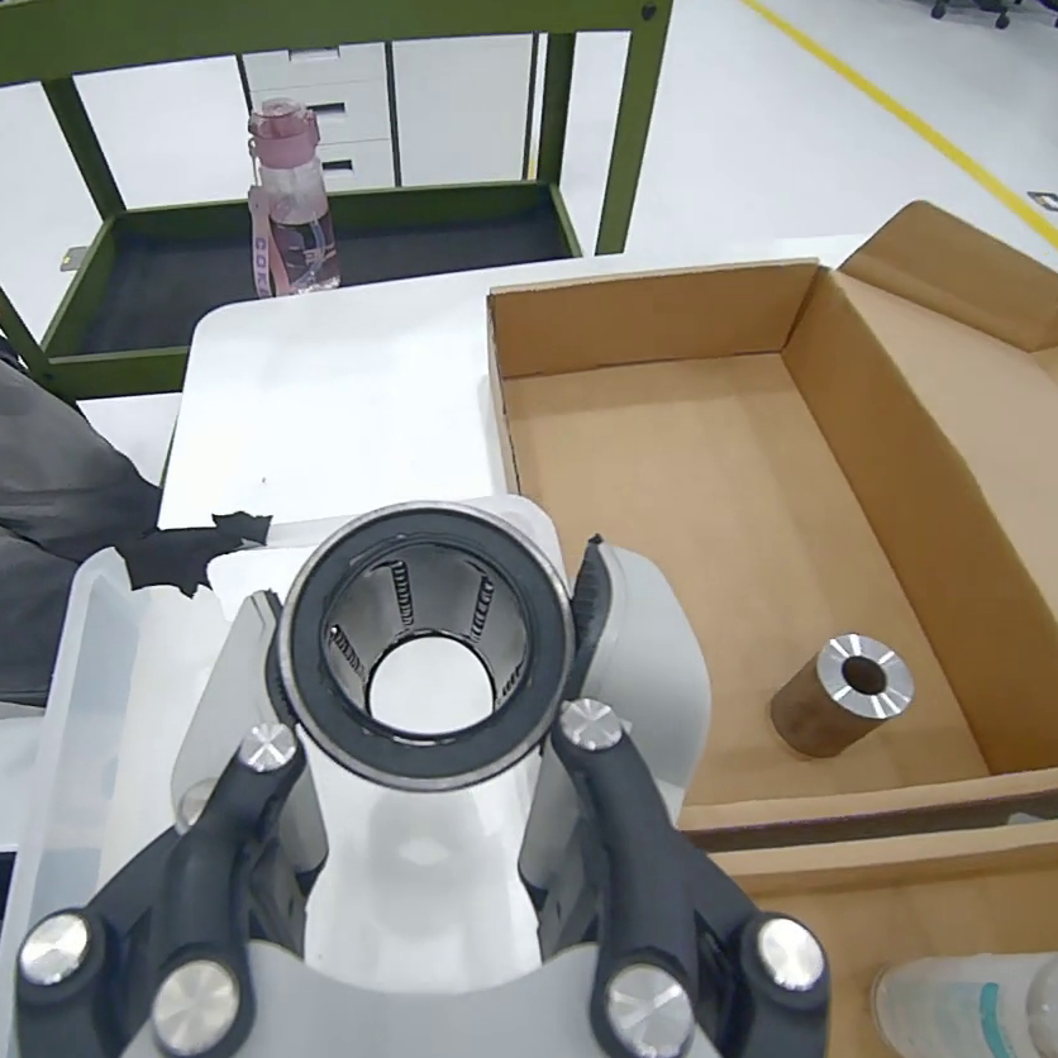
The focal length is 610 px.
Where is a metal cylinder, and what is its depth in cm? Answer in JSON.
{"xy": [856, 685], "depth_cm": 25.6}
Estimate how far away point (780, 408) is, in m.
0.387
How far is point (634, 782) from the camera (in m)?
0.082
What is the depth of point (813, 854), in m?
0.198
